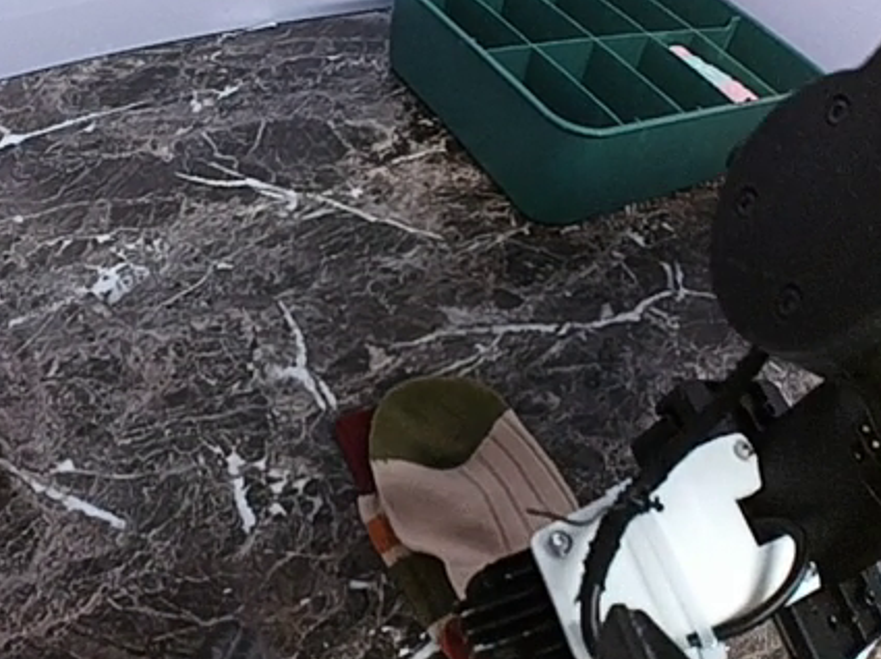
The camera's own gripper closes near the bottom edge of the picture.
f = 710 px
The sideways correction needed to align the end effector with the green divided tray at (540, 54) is eight centimetres right.
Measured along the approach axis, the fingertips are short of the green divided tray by forty-two centimetres.
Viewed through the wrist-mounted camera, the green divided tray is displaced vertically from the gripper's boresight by three centimetres up.
